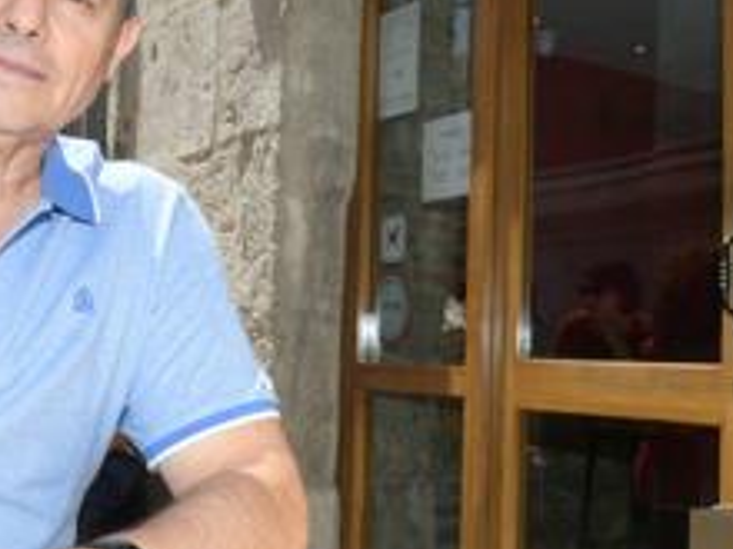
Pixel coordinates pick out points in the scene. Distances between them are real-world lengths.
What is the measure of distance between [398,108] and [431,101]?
0.49ft

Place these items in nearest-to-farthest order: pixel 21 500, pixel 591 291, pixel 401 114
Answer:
pixel 21 500, pixel 591 291, pixel 401 114

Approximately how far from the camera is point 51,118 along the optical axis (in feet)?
6.22

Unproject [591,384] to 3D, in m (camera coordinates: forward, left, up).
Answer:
(3.31, -0.51, -0.25)

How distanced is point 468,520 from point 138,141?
2.00 meters

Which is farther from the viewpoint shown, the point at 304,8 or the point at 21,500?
the point at 304,8

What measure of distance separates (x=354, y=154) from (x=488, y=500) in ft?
3.70

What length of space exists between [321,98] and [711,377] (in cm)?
162

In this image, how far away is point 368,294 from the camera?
164 inches

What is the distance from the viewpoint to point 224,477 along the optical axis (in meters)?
1.83

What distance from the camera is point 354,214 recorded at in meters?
4.19

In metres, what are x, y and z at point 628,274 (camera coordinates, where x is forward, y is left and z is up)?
(3.27, -0.59, 0.00)

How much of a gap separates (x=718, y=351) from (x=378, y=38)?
1631 mm

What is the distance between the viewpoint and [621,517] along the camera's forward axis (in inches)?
130

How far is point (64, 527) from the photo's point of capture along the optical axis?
1.88m

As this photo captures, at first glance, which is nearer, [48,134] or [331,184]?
[48,134]

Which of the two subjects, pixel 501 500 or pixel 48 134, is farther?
pixel 501 500

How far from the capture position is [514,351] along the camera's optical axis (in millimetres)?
3571

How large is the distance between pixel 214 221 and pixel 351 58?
669mm

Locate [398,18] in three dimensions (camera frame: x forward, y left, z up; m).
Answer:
(4.11, -0.09, 0.74)

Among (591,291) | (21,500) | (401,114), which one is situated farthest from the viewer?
(401,114)

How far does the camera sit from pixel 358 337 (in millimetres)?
4161

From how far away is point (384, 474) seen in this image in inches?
161
